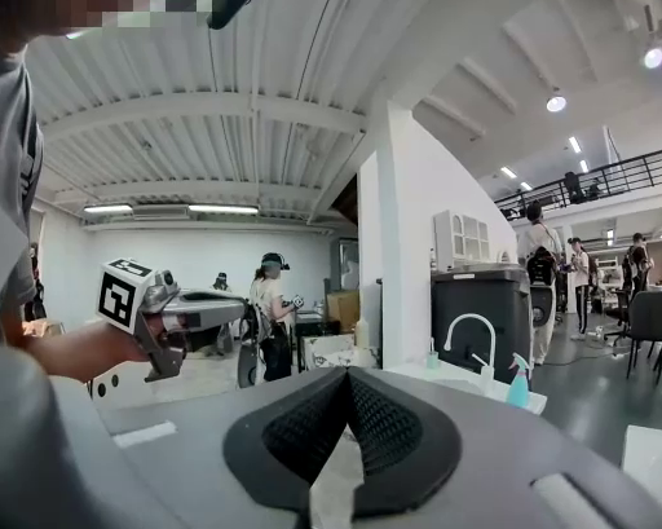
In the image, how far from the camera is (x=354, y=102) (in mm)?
1511

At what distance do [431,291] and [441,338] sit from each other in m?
0.324

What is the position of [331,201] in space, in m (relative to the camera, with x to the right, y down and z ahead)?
(0.002, -1.085, 3.253)

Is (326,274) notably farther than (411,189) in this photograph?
Yes

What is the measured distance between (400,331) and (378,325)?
37.37 inches

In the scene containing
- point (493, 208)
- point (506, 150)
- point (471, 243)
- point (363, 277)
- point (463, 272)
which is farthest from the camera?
point (506, 150)

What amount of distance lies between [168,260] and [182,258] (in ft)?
1.155

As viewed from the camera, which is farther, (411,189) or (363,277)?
(363,277)

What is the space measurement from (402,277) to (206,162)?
2942mm

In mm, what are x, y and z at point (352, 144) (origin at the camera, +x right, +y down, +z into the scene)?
(206, -1266, 1856)

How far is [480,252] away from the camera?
2.391 metres

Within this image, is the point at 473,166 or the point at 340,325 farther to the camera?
the point at 473,166

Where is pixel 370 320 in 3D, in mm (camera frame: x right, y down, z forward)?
(419, 600, 2016)

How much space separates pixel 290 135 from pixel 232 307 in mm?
2327

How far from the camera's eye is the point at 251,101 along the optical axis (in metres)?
1.298

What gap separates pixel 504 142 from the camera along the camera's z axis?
3.730m

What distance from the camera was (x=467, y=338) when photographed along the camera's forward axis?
0.946 meters

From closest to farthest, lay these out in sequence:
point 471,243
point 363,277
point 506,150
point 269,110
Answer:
point 269,110, point 363,277, point 471,243, point 506,150

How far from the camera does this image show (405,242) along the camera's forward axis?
112.3 cm

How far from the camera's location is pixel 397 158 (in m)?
1.173

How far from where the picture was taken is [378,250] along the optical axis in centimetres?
212.3

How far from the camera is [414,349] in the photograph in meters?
1.081

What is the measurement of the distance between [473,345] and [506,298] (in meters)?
0.334
